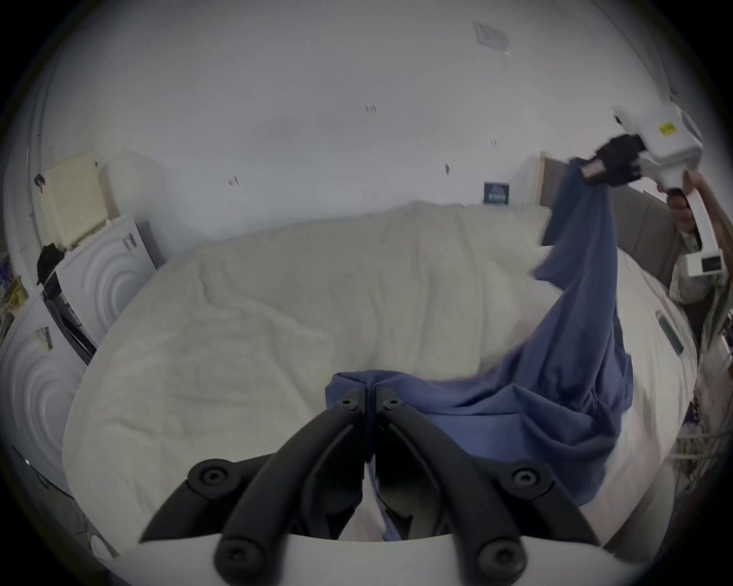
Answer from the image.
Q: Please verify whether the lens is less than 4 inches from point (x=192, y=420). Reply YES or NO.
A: NO.
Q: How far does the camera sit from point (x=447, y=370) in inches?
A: From where the picture was taken, point (x=447, y=370) is about 11.3 inches away.
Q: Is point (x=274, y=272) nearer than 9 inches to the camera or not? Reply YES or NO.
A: NO.
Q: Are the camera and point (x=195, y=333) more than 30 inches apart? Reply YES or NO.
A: NO.
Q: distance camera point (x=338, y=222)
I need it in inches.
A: From the look of it, point (x=338, y=222) is 32.4 inches from the camera.
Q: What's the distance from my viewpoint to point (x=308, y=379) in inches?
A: The camera sees point (x=308, y=379) at a depth of 11.5 inches.
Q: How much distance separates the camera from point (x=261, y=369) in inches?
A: From the lens, point (x=261, y=369) is about 12.1 inches away.
